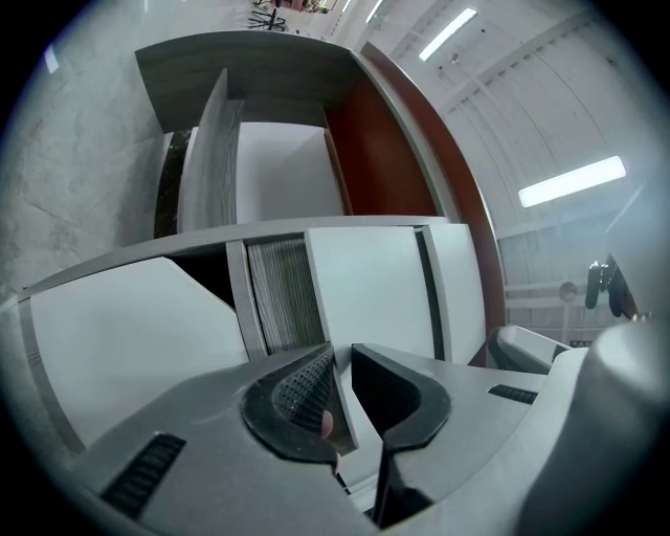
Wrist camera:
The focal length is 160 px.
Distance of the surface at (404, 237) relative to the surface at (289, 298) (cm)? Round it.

12 centimeters

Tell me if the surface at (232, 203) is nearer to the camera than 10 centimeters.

nope

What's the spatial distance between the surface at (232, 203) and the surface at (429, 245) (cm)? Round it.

40 centimeters

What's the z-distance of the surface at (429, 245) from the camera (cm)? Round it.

16 centimeters

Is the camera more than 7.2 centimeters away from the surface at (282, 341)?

yep

